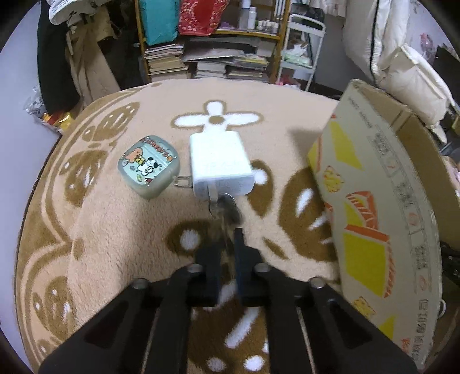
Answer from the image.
Estimate how far from the lens the cardboard box near column 379, row 181 is.
=> around 3.7 inches
The white plug adapter near column 221, row 162 width?
=> around 2.0 inches
How far is the white plug adapter near column 221, row 162 from the cardboard box near column 379, row 181?
=> around 5.1 inches
